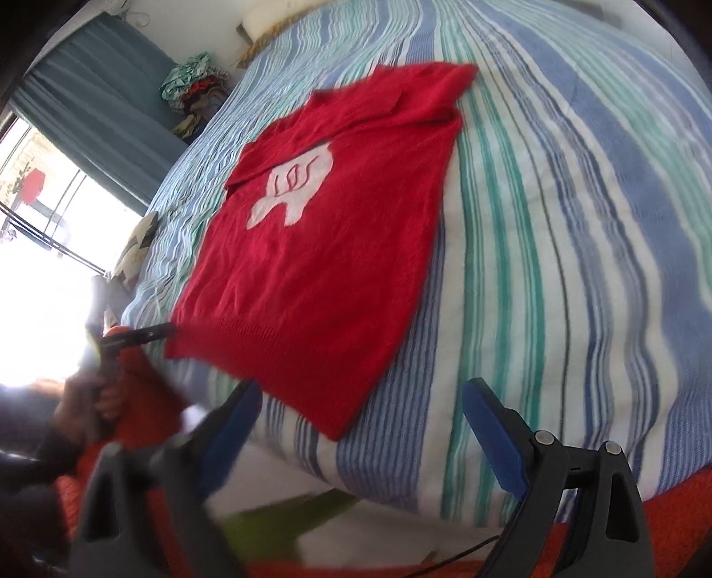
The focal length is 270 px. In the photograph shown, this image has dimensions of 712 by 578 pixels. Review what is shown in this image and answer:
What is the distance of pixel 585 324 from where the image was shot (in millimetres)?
108

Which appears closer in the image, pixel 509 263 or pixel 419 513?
pixel 419 513

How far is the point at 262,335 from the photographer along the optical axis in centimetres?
20.8

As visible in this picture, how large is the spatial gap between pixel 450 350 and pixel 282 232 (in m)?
0.195

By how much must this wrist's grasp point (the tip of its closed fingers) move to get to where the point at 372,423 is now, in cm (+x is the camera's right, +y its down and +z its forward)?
(0.8, 3.1, 1.8)

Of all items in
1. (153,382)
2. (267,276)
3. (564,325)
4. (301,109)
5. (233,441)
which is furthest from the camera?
(301,109)

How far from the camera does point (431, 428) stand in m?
0.131

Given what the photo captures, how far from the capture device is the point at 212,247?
34.3 cm

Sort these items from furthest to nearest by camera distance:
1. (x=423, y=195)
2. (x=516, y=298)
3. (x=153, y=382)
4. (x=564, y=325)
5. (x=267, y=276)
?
(x=153, y=382)
(x=267, y=276)
(x=423, y=195)
(x=516, y=298)
(x=564, y=325)

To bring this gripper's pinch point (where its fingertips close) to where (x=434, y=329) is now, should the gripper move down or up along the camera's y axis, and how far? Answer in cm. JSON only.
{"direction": "up", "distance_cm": 2.3}

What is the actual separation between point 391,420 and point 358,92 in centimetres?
42.3

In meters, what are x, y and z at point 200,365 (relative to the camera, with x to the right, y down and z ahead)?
(-0.166, 0.064, 0.256)

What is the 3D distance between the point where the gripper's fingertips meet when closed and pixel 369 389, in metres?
0.029

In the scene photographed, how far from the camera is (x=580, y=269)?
120 millimetres

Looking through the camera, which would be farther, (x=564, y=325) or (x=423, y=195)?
(x=423, y=195)

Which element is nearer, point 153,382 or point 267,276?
point 267,276

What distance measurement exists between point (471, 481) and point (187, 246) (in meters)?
0.511

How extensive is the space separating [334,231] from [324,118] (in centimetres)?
23.9

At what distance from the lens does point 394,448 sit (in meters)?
0.135

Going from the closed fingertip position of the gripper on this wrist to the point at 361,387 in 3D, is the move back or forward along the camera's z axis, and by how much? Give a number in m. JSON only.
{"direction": "forward", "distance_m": 0.027}

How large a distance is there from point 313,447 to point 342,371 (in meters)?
0.056

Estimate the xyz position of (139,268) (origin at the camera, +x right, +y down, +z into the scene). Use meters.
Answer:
(-0.617, -0.106, 0.599)

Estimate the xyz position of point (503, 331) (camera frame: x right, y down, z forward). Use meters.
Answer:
(0.079, 0.014, 0.133)

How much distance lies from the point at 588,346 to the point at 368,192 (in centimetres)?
19.8

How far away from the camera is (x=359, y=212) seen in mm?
214

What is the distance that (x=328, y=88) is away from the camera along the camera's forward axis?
40.4 cm

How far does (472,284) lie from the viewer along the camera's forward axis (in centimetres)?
15.3
